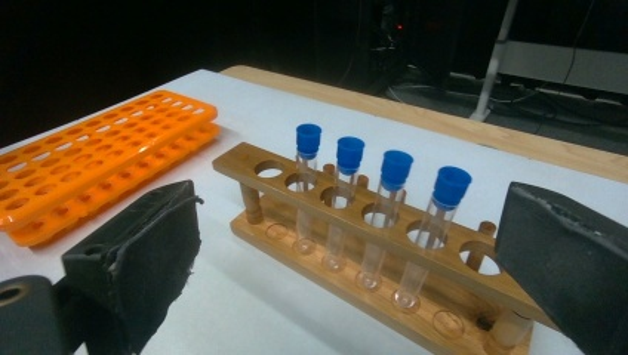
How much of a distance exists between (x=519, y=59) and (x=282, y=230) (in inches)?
64.43

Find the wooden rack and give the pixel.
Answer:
[282,200]

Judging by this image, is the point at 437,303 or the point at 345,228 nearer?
the point at 345,228

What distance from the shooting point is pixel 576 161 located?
395mm

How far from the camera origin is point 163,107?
1.380 ft

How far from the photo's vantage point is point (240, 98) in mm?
540

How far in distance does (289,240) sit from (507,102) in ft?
6.271

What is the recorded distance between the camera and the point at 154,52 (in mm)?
1219

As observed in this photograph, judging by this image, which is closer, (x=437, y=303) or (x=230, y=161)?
(x=437, y=303)

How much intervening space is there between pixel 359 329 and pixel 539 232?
0.184 meters

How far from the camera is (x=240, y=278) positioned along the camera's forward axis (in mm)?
266

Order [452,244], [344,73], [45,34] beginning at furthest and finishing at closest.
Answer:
1. [344,73]
2. [45,34]
3. [452,244]

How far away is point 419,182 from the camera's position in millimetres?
349

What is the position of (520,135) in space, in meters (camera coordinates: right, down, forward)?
(0.292, -0.059, 0.450)

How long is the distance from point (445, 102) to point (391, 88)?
13.58 inches

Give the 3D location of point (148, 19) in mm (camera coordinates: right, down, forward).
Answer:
(-601, -575, 1169)

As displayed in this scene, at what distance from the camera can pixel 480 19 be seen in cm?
182.6

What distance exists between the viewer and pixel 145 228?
65 millimetres
